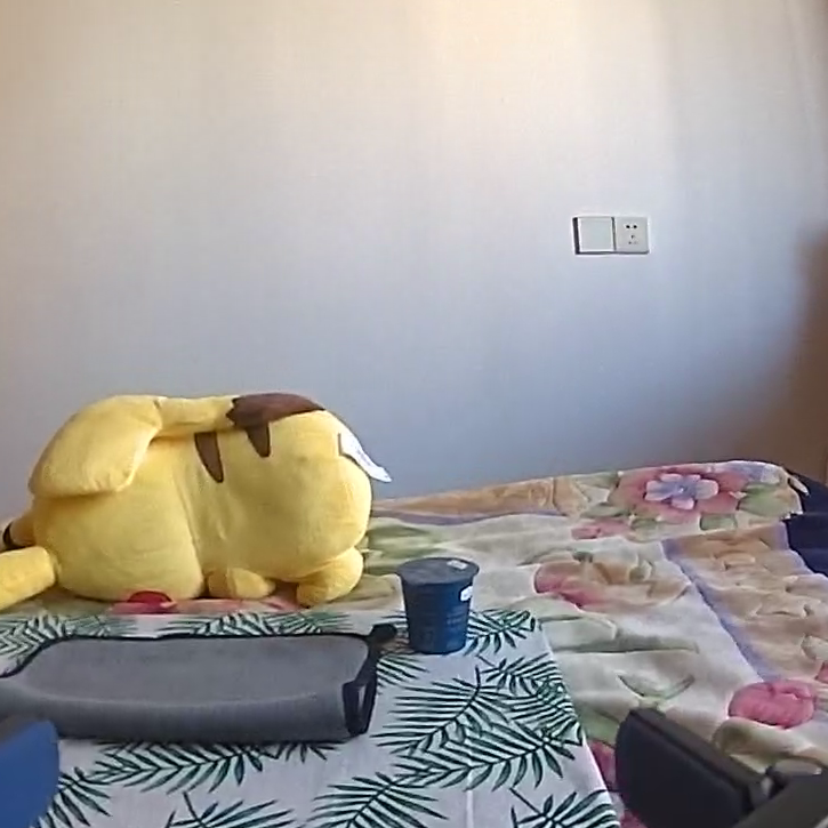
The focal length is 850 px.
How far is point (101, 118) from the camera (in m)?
1.741
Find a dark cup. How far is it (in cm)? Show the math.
Position in the image: (435, 586)
Opposite edges: (439, 557), (439, 653)
Size in pixels = 653 - 557 = 96 px
Actual size ~ 7.8 cm
Distance = focal length * actual size / size in pixels = 850 * 7.8 / 96 = 69.1 cm
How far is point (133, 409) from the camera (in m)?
0.889
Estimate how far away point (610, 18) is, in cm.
158.4
